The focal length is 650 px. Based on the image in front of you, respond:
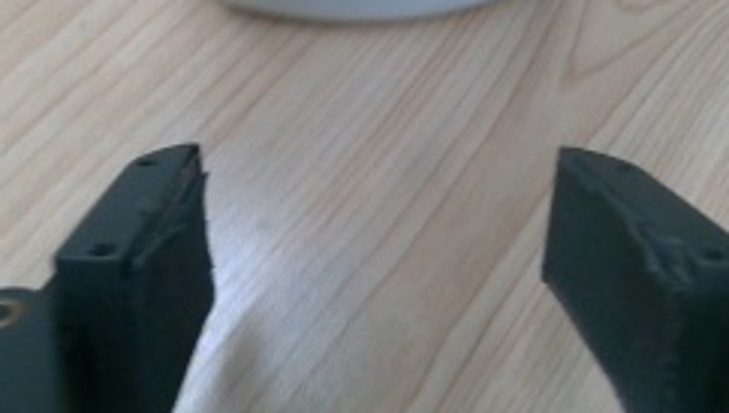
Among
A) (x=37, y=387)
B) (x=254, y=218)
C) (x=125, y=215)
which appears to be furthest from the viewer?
(x=254, y=218)

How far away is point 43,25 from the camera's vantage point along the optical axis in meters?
0.158

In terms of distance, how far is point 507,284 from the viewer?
14.2cm

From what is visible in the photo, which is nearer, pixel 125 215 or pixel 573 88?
pixel 125 215

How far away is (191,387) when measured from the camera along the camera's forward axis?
12.7 cm

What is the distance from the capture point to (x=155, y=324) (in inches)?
3.15

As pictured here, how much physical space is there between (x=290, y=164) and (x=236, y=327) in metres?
0.039

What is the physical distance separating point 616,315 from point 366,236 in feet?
0.209

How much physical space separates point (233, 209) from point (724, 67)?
127 millimetres

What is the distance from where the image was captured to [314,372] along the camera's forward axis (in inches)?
5.13

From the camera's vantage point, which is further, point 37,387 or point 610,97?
point 610,97

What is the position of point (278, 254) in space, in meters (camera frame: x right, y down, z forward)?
(-0.019, 0.010, 0.139)

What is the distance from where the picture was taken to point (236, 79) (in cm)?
15.7

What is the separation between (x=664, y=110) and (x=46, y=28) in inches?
6.04

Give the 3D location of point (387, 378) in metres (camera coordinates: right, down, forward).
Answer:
(0.004, 0.034, 0.131)

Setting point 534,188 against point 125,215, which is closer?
point 125,215

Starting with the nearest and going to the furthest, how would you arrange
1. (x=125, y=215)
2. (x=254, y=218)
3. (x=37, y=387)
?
(x=37, y=387)
(x=125, y=215)
(x=254, y=218)

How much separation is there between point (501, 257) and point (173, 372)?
0.263 ft

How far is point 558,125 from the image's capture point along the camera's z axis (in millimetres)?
157

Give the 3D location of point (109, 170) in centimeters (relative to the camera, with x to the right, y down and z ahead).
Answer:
(-5.7, -0.8, 14.4)

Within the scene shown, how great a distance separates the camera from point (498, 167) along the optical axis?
0.152 metres

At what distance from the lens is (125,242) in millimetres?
76
